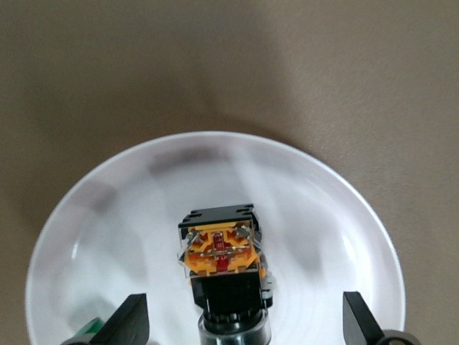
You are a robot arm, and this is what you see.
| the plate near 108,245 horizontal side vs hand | left |
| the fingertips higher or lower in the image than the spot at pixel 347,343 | higher |
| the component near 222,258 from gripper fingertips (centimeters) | 3.6 |
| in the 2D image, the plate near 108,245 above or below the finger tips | above |
